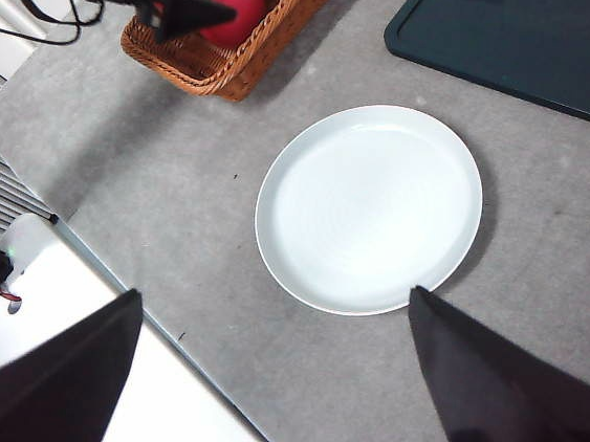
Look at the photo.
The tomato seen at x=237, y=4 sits 42.2 centimetres from the gripper's fingertips.
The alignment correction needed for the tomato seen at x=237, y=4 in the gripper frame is 3.9 centimetres to the left and 7.3 centimetres up.
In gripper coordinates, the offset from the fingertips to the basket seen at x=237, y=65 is 3.7 centimetres to the left, 1.9 centimetres up and 36.3 centimetres forward.
